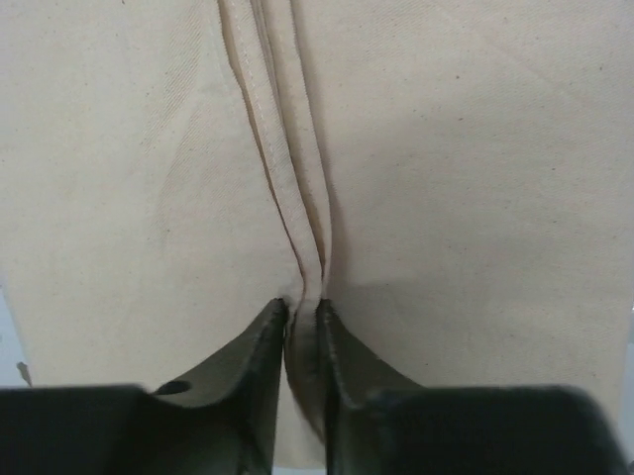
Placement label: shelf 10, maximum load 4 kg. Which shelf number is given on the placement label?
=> The placement label gives shelf number 10.
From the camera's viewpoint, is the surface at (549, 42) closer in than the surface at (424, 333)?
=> Yes
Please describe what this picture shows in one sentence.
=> A dark two-fingered gripper is pinching a raised fold in a piece of plain beige fabric, seen from close above.
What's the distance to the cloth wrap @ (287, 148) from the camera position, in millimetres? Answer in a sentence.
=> In camera coordinates, the cloth wrap @ (287, 148) has a depth of 131 mm.
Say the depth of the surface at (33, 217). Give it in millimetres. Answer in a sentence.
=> The photo places the surface at (33, 217) at a depth of 171 mm.
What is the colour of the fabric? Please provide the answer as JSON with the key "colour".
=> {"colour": "beige"}
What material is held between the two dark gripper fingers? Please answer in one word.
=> Fabric
